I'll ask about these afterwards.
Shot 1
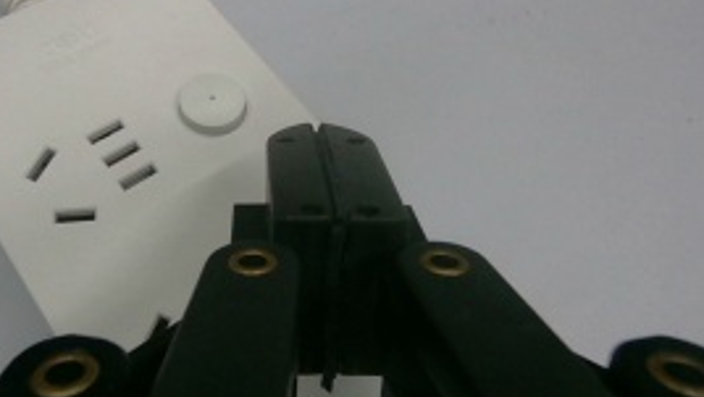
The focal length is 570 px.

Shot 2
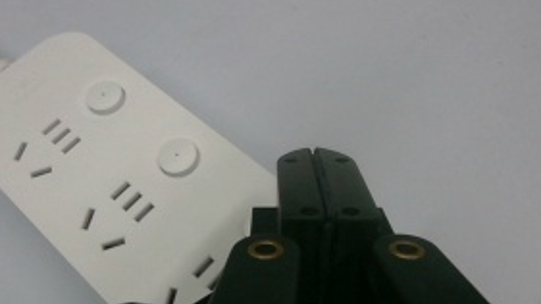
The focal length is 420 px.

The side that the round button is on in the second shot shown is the left.
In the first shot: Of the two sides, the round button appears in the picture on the left.
